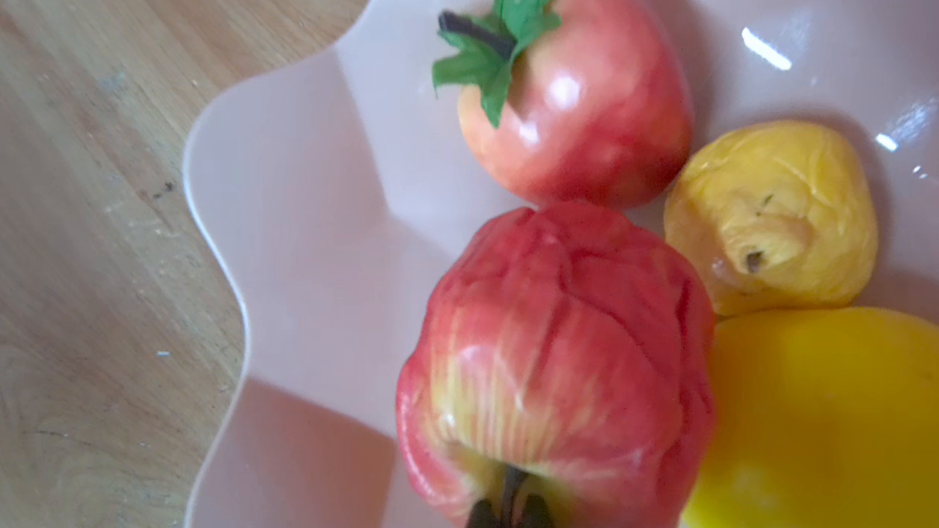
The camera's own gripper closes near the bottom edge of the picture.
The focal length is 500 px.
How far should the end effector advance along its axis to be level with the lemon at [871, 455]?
1.6 centimeters
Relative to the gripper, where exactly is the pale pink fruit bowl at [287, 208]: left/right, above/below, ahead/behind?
left: 6.5 centimeters, up: 3.1 centimeters, forward: 6.9 centimeters
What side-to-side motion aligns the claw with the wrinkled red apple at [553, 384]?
right: 0.6 centimeters
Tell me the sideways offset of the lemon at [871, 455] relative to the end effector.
right: 7.8 centimeters
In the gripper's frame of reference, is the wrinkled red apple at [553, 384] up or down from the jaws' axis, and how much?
up: 3.2 centimeters
